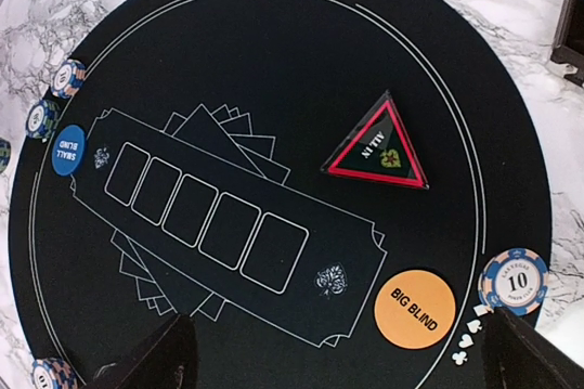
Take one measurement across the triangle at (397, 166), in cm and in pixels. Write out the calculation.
Physical size ≈ 5.9 cm
Edge pixels: (353, 129), (425, 189)
Apparent size = √((425 - 353)² + (189 - 129)²) = 94 px
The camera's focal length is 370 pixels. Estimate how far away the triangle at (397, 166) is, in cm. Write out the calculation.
Depth = focal length × physical size / apparent size = 370 × 5.9 / 94 = 23.2 cm
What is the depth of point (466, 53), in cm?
25.1
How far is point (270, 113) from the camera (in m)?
0.262
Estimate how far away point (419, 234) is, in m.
0.222
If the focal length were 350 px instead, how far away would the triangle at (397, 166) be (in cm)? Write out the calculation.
Depth = focal length × physical size / apparent size = 350 × 5.9 / 94 = 22.0 cm
